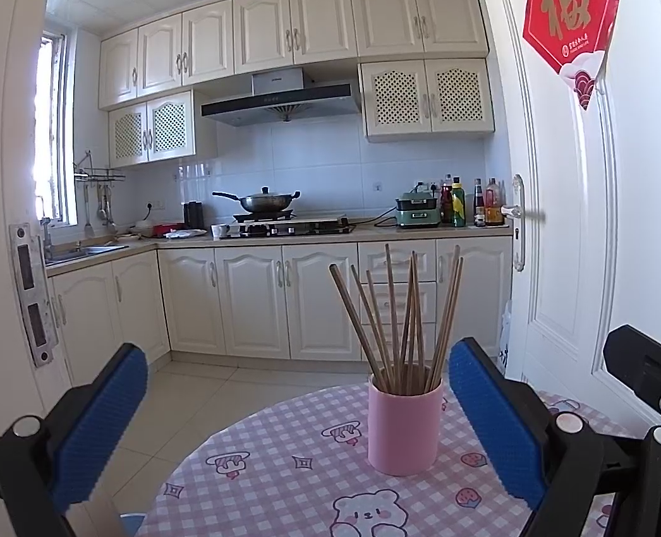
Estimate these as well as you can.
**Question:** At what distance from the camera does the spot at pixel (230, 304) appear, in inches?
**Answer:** 85.5 inches

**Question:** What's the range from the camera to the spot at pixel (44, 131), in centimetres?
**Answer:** 190.1 centimetres

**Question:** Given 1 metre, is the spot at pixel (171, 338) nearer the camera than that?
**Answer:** No

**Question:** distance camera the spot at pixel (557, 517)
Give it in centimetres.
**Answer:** 4.9 centimetres

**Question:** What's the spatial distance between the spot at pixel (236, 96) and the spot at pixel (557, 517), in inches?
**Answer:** 103.5 inches

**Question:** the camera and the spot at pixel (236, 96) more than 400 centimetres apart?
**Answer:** No

